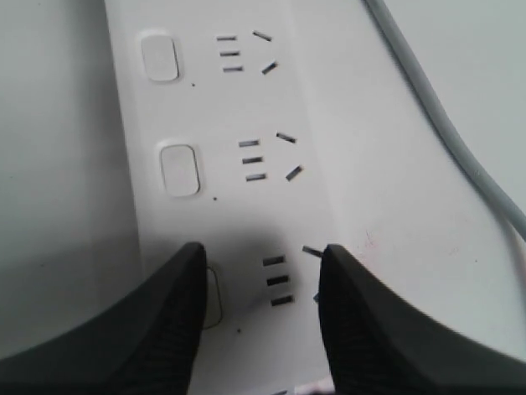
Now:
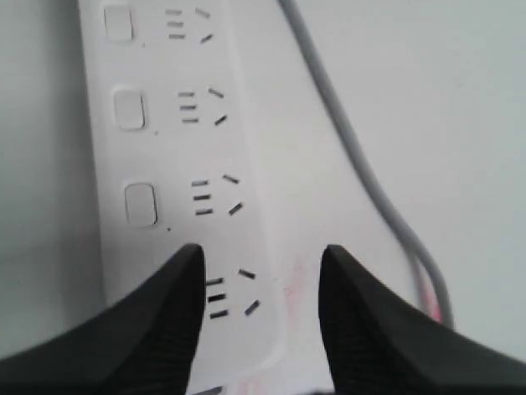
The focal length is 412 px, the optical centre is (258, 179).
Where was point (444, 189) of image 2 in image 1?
out of view
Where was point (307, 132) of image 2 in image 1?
[369, 86]
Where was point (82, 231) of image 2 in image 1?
[115, 208]
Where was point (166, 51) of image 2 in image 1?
out of view
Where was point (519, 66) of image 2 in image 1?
out of view
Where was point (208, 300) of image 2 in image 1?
[267, 284]
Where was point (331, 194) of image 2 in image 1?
[402, 157]
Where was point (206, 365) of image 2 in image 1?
[270, 363]
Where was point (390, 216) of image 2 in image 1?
[476, 182]
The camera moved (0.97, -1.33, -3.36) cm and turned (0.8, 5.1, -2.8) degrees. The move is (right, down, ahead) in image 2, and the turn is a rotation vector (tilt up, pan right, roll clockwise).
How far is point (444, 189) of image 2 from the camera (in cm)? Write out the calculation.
Same point in image 1: out of view, so can't triangulate
Depth ≈ 27.2 cm
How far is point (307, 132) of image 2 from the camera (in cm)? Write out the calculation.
Same point in image 1: (369, 86)
Lens distortion: small
Corrected for the turn = (369, 86) rotated by (-0.8, -5.1, 2.8) degrees = (334, 98)
Shift in y = 98 − 132 = -34 px
Pixels from centre = 98 − 179 = -81 px
Depth = (focal length × move down − pixels from centre × move ahead) / shift = (412 × (-1.33) − (-81) × (-3.36)) / (-34) = (-547.96 − 272.16) / (-34) = -820.12 / (-34) = 24.1 cm
